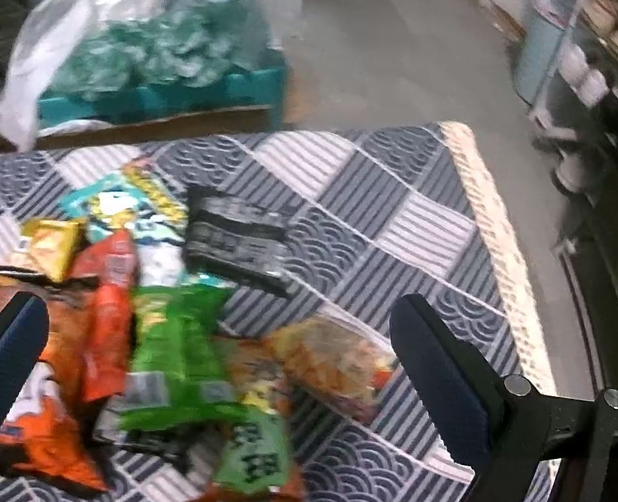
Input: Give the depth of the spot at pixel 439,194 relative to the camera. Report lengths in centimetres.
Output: ~39.9 cm
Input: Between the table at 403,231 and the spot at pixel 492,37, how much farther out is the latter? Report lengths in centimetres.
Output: ~89.4 cm
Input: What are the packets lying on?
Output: They are lying on a blue and white patterned cloth with a cream fringed edge.
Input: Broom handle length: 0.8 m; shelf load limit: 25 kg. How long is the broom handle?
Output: The broom handle is 0.8 m long.
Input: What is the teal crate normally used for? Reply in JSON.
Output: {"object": "teal crate", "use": "holding and carrying items"}
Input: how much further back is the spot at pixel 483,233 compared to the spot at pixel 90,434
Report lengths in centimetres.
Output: ~12.9 cm
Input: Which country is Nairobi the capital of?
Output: Nairobi is the capital of Kenya.
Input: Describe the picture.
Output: Colourful snack packets are piled on a patterned blue and white cloth, with black gripper fingers at the edges and a teal crate behind.
